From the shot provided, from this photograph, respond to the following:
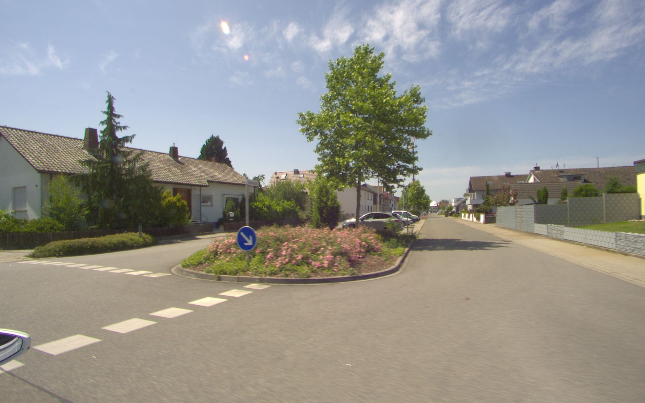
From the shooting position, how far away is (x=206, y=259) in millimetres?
9798

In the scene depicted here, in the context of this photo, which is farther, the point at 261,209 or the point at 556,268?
the point at 261,209

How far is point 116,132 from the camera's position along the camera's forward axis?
63.9 ft

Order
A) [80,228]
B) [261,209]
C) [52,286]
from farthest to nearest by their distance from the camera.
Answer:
1. [261,209]
2. [80,228]
3. [52,286]

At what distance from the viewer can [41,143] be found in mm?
20823

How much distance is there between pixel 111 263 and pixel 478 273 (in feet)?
36.9

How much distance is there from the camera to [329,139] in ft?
61.1

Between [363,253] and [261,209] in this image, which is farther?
[261,209]

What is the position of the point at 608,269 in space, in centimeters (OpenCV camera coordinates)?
(817, 170, 942)

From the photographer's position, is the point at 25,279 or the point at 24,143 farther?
the point at 24,143

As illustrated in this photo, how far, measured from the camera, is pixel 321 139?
21151 millimetres

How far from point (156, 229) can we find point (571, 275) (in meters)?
20.7

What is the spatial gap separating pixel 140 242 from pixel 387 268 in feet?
42.1

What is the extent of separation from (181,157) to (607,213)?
33.8m

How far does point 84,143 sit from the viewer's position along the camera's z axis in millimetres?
23894

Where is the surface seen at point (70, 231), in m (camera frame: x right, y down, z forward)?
(-13.01, 1.18, 17.01)

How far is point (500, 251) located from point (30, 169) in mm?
25373

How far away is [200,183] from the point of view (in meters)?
27.4

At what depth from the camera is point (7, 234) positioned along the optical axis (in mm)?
15239

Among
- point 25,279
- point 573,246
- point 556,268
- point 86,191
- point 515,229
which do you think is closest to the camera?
point 25,279

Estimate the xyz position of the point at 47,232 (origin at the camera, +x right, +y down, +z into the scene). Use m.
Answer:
(-13.26, 1.13, 15.87)

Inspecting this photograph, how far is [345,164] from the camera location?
1658cm

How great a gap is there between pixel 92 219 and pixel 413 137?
1821 centimetres
